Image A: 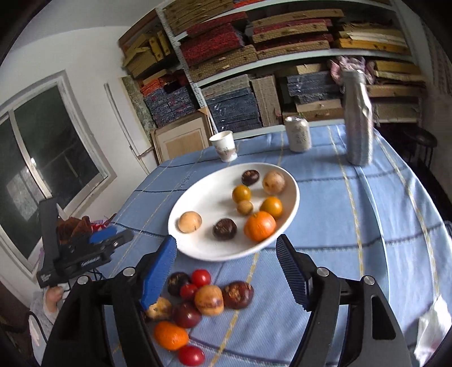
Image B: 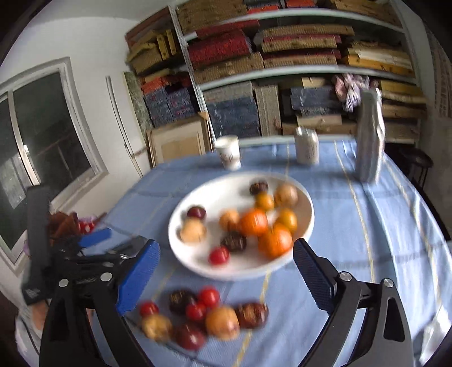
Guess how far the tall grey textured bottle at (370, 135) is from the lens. About 25.2 cm.
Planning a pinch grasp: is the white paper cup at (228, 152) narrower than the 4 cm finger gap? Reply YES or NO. NO.
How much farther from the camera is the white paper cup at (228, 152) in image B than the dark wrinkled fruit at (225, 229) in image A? 21.2 cm.
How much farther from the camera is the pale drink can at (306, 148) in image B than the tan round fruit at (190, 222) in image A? 8.3 cm.
